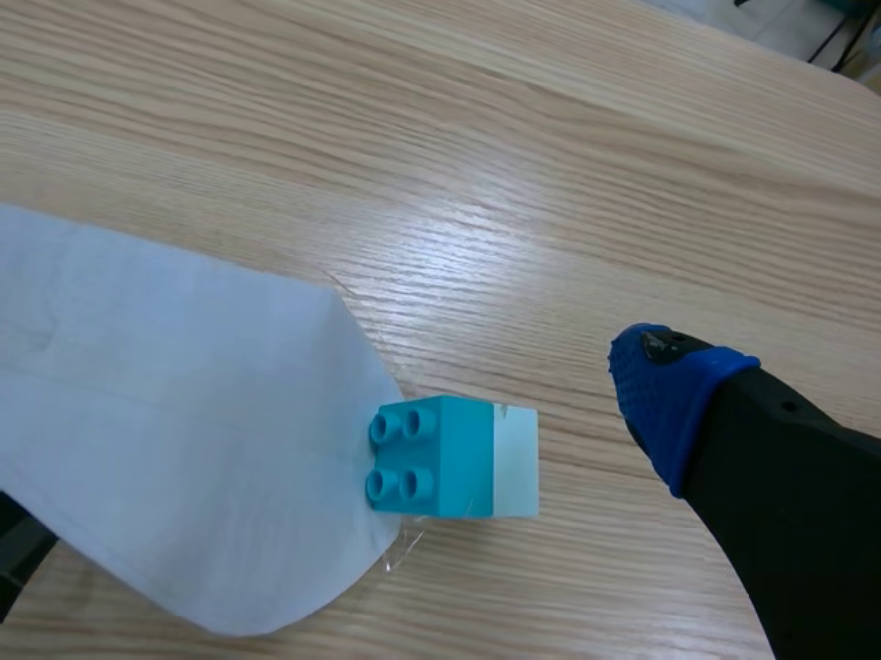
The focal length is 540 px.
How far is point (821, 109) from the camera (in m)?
0.306
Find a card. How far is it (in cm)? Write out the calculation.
Pixel: (167, 414)
Edge pixels: (141, 593), (226, 263)
Size in the image = sqrt((226 - 141)^2 + (593 - 263)^2) = 341 px
True size: about 10.1 cm
Distance from the camera = focal length * true size / size in the image = 540 * 10.1 / 341 = 16.0 cm
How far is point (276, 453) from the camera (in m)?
0.158
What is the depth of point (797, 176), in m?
0.284
